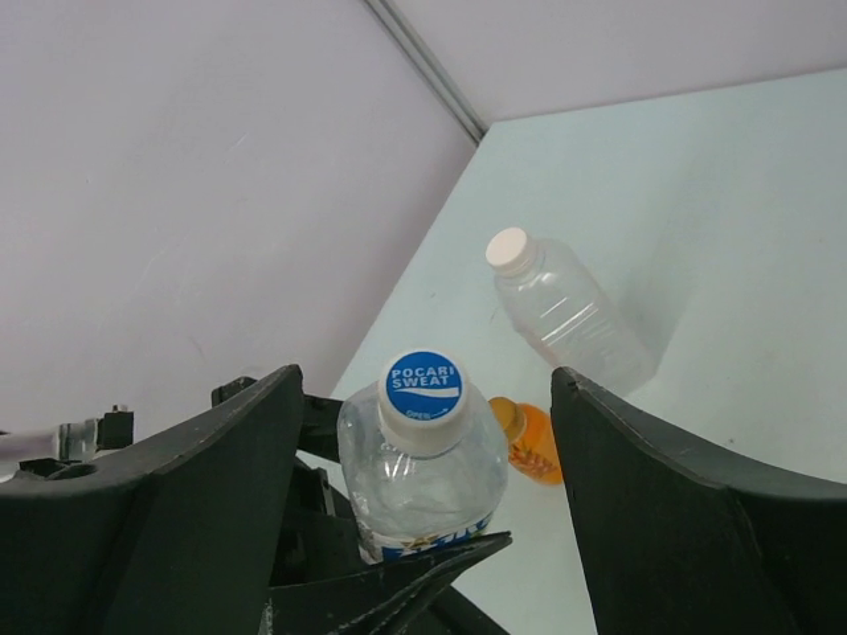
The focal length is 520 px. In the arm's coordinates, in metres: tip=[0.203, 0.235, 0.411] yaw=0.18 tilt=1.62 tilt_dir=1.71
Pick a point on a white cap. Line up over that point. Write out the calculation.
White cap: at (421, 389)
Going straight down, the gripper lands at: (764, 631)
Error right in the image ≈ -0.016 m
Error up in the image ≈ 0.013 m
Image right, in the arm's axes = (cos(yaw), sin(yaw)) = (cos(0.18), sin(0.18)) = (0.984, 0.179)
Image up, in the arm's axes = (-sin(yaw), cos(yaw)) = (-0.179, 0.984)
Move = error right × image right + error up × image up = -0.016 × (0.984, 0.179) + 0.013 × (-0.179, 0.984) = (-0.018, 0.010) m
New position = tip + move = (0.203, 0.235) + (-0.018, 0.010) = (0.185, 0.245) m
Length of the move = √((-0.018)² + 0.010²) = 0.021 m
Lined up to begin with (within 0.02 m)? 0.021 ≥ 0.02, so no
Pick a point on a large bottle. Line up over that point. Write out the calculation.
Large bottle: at (421, 442)
Going straight down, the gripper lands at: (764, 631)
Error right in the image ≈ -0.026 m
Error up in the image ≈ 0.003 m
Image right, in the arm's axes = (cos(yaw), sin(yaw)) = (cos(0.18), sin(0.18)) = (0.984, 0.179)
Image up, in the arm's axes = (-sin(yaw), cos(yaw)) = (-0.179, 0.984)
Move = error right × image right + error up × image up = -0.026 × (0.984, 0.179) + 0.003 × (-0.179, 0.984) = (-0.026, -0.002) m
New position = tip + move = (0.203, 0.235) + (-0.026, -0.002) = (0.177, 0.233) m
Length of the move = √((-0.026)² + (-0.002)²) = 0.026 m
Lined up to begin with (within 0.02 m)? 0.026 ≥ 0.02, so no
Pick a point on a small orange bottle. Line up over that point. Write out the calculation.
Small orange bottle: at (527, 426)
Going straight down, the gripper lands at: (764, 631)
Error right in the image ≈ -0.113 m
Error up in the image ≈ 0.165 m
Image right, in the arm's axes = (cos(yaw), sin(yaw)) = (cos(0.18), sin(0.18)) = (0.984, 0.179)
Image up, in the arm's axes = (-sin(yaw), cos(yaw)) = (-0.179, 0.984)
Move = error right × image right + error up × image up = -0.113 × (0.984, 0.179) + 0.165 × (-0.179, 0.984) = (-0.141, 0.142) m
New position = tip + move = (0.203, 0.235) + (-0.141, 0.142) = (0.062, 0.377) m
Length of the move = √((-0.141)² + 0.142²) = 0.200 m
Lined up to begin with (within 0.02 m)? 0.200 ≥ 0.02, so no
